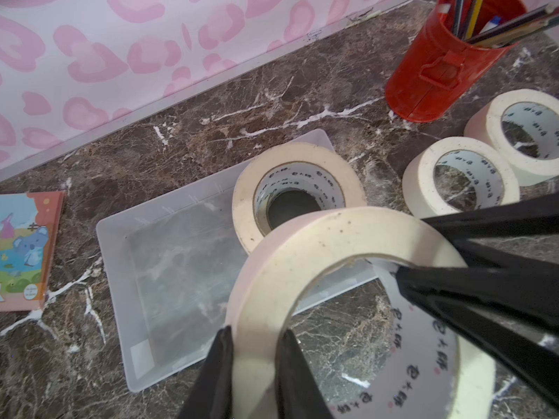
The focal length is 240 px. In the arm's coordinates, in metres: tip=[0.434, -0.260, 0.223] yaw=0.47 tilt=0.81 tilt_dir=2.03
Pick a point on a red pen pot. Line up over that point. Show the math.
Red pen pot: at (441, 66)
Going straight down, the gripper lands at: (257, 341)
Error right in the picture ≈ 0.214 m
Error up in the picture ≈ 0.247 m
Picture right, in the arm's axes = (cos(yaw), sin(yaw)) = (cos(0.47), sin(0.47)) = (0.892, 0.453)
Picture up, in the arm's axes = (-sin(yaw), cos(yaw)) = (-0.453, 0.892)
Move = error right × picture right + error up × picture up = 0.214 × (0.892, 0.453) + 0.247 × (-0.453, 0.892) = (0.079, 0.317) m
New position = tip + move = (0.434, -0.260) + (0.079, 0.317) = (0.513, 0.057) m
Length of the move = √(0.079² + 0.317²) = 0.327 m
Lined up before the move (within 0.02 m)? 0.327 ≥ 0.02, so no
